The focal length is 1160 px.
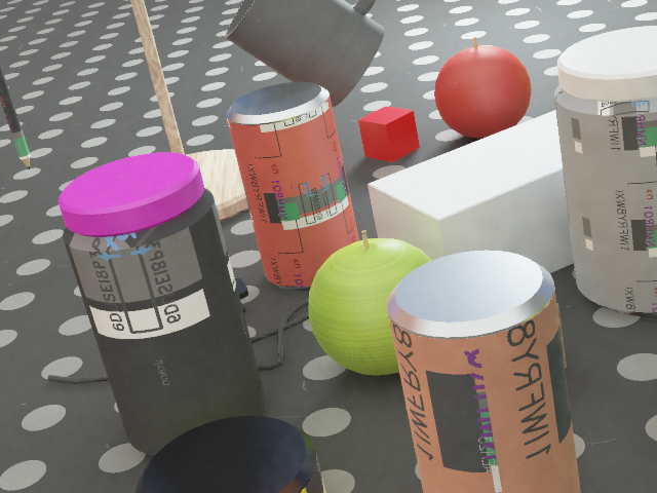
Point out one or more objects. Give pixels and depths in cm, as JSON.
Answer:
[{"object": "can", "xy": [293, 179], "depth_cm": 71.2}, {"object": "jar", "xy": [160, 296], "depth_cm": 55.6}, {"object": "block", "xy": [389, 134], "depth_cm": 91.4}, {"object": "pen", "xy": [1, 85], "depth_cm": 83.0}]

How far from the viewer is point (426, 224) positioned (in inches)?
26.34

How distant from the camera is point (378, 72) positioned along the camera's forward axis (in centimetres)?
114.8

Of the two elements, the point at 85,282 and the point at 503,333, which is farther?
the point at 85,282

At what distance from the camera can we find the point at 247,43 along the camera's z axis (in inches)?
30.76

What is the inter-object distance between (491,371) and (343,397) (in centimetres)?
20.3

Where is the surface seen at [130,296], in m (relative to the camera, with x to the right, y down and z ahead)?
(-0.095, 0.024, 0.555)

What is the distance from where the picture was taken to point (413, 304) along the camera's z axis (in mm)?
449

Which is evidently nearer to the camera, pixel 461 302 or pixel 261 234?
pixel 461 302

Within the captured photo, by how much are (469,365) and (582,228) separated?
0.23 m

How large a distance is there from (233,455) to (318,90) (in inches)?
10.65

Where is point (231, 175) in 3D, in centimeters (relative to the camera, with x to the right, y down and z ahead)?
(-7.8, -5.7, 92.8)

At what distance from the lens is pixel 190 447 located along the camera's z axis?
0.55 meters

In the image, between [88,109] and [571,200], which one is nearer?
[571,200]

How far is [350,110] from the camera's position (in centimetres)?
105.9

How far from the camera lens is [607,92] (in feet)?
1.93

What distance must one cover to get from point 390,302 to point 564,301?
9.54 inches

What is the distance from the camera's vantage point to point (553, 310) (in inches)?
17.50
